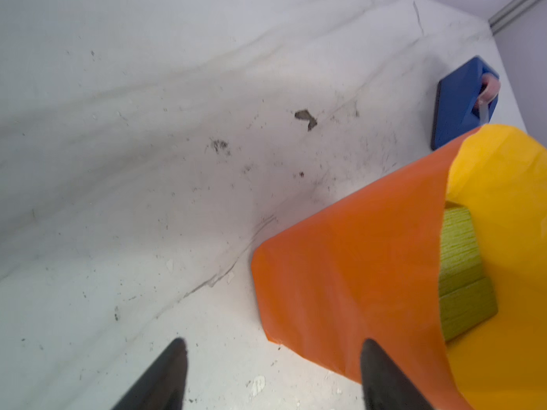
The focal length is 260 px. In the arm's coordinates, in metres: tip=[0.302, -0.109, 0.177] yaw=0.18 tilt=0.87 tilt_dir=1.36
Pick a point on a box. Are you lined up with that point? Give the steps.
Box: pixel (463, 282)
Where the gripper would land if lowered vertically: (202, 321)
Error right in the image ≈ 0.162 m
Error up in the image ≈ 0.028 m
Image right, in the arm's axes = (cos(yaw), sin(yaw)) = (cos(0.18), sin(0.18)) = (0.984, 0.179)
Image up, in the arm's axes = (-sin(yaw), cos(yaw)) = (-0.179, 0.984)
Move = error right × image right + error up × image up = 0.162 × (0.984, 0.179) + 0.028 × (-0.179, 0.984) = (0.154, 0.057) m
Goal = tip + move = (0.302, -0.109) + (0.154, 0.057) = (0.456, -0.052) m
Length of the move = √(0.154² + 0.057²) = 0.164 m
Lined up (within 0.02 m)? 0.164 ≥ 0.02, so no
